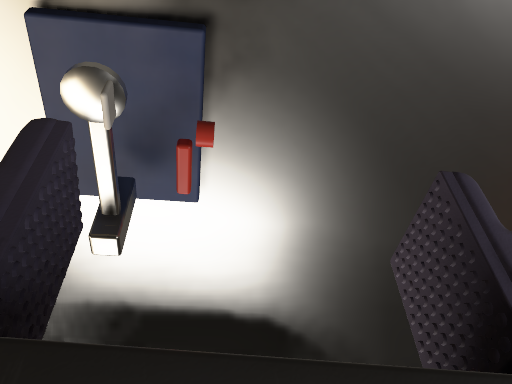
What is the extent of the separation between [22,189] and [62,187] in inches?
0.73

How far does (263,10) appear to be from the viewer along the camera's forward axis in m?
0.24

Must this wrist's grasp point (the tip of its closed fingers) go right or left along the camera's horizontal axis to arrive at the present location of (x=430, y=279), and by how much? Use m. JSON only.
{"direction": "right", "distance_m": 0.047}

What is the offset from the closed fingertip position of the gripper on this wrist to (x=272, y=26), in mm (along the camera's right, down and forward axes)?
(10, -90, 115)

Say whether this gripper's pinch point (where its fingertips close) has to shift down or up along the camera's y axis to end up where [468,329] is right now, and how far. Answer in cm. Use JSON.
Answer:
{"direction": "down", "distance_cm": 2.8}

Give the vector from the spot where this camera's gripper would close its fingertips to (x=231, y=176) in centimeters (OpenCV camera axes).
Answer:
(-1.6, -1.3, 18.1)

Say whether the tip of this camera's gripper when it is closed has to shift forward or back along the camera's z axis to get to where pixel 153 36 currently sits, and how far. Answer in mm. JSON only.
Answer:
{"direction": "forward", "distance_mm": 107}

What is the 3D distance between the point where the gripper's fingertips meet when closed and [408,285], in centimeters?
5.1

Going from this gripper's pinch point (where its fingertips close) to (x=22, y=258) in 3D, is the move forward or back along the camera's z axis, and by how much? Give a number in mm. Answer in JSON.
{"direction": "back", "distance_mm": 41}

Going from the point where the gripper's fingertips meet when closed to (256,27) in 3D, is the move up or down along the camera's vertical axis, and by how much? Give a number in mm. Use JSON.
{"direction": "up", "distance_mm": 89}

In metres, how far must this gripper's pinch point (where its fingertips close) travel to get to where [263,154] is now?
0.17

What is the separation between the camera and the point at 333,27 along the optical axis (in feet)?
0.81

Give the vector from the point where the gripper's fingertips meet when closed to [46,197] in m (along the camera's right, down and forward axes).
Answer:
(-0.044, -0.001, -0.031)

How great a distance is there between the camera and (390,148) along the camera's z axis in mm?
300

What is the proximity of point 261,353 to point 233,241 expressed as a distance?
164 mm

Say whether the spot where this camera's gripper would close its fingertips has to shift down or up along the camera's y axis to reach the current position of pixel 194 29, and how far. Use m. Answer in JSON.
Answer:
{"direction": "up", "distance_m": 0.085}

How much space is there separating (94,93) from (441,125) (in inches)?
8.07

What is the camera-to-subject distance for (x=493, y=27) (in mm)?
249

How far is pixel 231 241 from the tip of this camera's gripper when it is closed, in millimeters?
226

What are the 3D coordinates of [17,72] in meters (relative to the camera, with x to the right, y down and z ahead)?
(-0.133, -0.067, 0.260)
